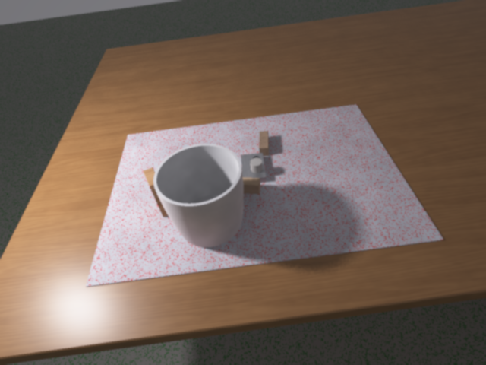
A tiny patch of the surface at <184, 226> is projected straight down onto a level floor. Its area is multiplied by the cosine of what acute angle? 85 deg
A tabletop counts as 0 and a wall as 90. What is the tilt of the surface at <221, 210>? 88 deg
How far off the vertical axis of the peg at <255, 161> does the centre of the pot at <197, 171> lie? 0.142 meters
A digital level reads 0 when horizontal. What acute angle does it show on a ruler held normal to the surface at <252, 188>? 1 deg
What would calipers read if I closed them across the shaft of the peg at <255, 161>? 0.023 meters
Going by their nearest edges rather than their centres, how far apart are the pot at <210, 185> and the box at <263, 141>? 0.129 meters
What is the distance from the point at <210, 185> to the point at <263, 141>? 0.165 meters
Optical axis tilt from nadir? 45 deg
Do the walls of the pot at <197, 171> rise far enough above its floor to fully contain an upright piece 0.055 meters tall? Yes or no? Yes
